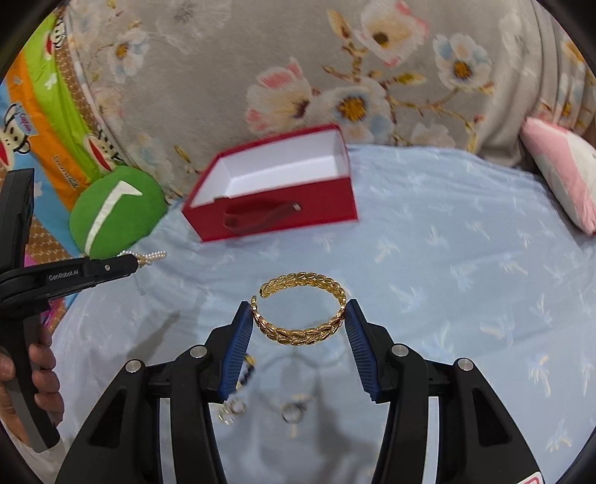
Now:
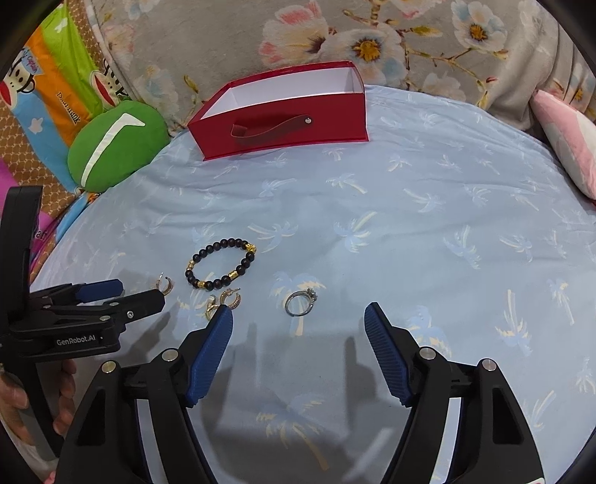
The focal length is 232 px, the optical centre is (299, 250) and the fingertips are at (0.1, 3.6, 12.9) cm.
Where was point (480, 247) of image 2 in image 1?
[459, 344]
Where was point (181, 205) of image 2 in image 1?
[183, 300]
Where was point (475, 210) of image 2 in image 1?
[461, 298]
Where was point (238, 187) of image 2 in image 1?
[234, 286]
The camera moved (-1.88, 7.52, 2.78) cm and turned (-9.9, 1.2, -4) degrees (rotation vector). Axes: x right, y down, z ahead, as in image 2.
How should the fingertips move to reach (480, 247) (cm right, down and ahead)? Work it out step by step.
Same point in image 1: (459, 344)
Lens distortion: too large to triangulate
Depth by eye ~ 16.9 cm
Right of the camera ~ 17.0 cm
Down from the camera ~ -0.3 cm
From the fingertips = (right, down, depth) - fingertips = (17.0, -0.3, 16.9) - (0.1, 3.6, 12.9) = (16.9, -3.9, 4.0) cm
If I closed now, would that point be between the fingertips? no
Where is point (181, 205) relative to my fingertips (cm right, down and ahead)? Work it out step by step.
Same point in image 1: (183, 300)
Lens distortion: too large to triangulate
Depth by eye ~ 30.1 cm
Right of the camera ~ -17.2 cm
Down from the camera ~ -6.5 cm
From the fingertips = (right, down, depth) - fingertips = (-17.2, -6.5, 30.1) - (0.1, 3.6, 12.9) = (-17.3, -10.1, 17.2) cm
If I closed now, would that point be between the fingertips? no
